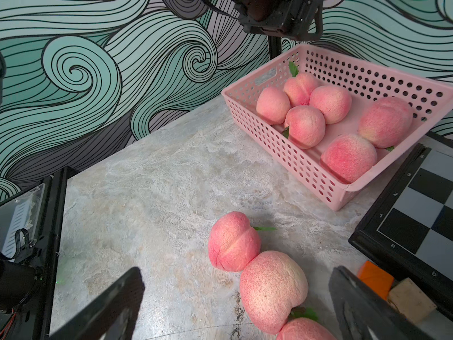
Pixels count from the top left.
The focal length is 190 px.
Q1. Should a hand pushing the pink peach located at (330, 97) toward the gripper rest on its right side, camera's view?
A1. Yes.

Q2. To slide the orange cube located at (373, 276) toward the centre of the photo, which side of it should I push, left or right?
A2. Right.

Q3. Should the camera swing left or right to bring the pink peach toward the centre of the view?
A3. Right.

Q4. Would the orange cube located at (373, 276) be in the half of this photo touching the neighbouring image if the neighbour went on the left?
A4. No.

